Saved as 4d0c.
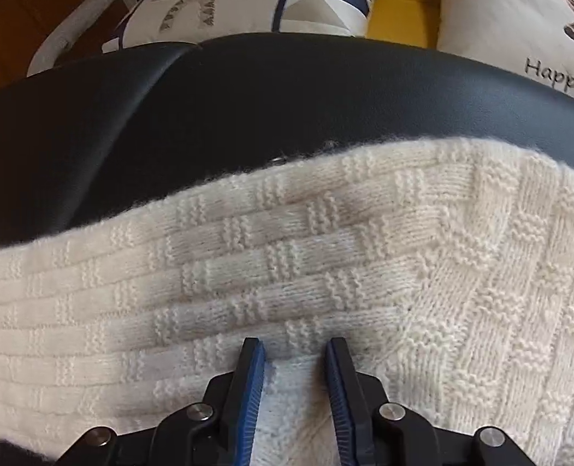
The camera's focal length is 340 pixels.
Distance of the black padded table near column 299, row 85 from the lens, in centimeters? Approximately 20.0 centimetres.
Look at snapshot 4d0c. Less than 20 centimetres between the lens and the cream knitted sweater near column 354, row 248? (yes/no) Yes.
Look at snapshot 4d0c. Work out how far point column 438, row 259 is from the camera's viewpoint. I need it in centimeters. Approximately 11.6 centimetres.
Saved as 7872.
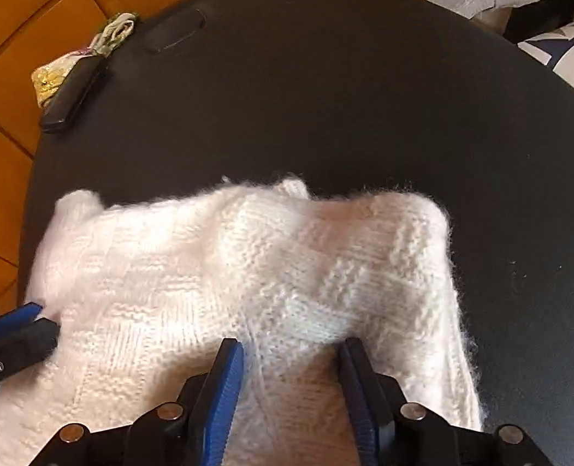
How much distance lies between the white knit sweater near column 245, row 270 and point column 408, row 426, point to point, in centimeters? Approximately 9.5 centimetres.
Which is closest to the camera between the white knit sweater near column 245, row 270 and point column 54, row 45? The white knit sweater near column 245, row 270.
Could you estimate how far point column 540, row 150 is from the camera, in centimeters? Approximately 17.2 centimetres.
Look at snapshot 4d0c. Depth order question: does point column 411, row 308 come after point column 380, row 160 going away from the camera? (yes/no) No.
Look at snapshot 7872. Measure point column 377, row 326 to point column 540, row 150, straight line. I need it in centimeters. Approximately 17.2 centimetres.
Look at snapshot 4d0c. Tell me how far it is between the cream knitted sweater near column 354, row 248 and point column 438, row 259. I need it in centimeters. Approximately 3.3 centimetres.
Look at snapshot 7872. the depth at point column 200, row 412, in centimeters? Approximately 7.9 centimetres.
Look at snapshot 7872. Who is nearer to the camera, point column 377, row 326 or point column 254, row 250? Point column 377, row 326.
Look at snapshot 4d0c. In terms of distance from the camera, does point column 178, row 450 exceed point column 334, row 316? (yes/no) No.
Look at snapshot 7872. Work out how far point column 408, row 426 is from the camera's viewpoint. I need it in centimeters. Approximately 7.2 centimetres.
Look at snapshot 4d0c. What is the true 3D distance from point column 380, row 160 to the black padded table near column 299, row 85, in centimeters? Approximately 9.7 centimetres.
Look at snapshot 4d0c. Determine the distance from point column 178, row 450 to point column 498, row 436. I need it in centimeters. Approximately 7.9 centimetres.
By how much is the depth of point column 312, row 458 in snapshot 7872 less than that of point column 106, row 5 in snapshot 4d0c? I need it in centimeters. 43.8 centimetres.
